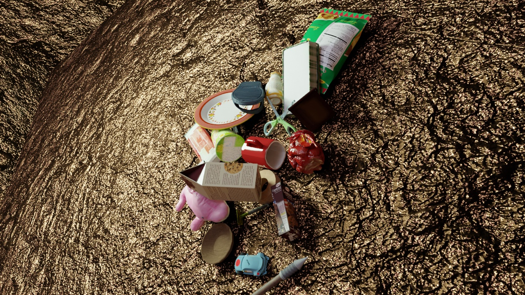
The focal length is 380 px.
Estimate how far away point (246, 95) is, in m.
1.158
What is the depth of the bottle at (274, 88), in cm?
119.5
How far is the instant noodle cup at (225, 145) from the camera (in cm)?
121.0
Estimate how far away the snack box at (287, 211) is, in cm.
95.6
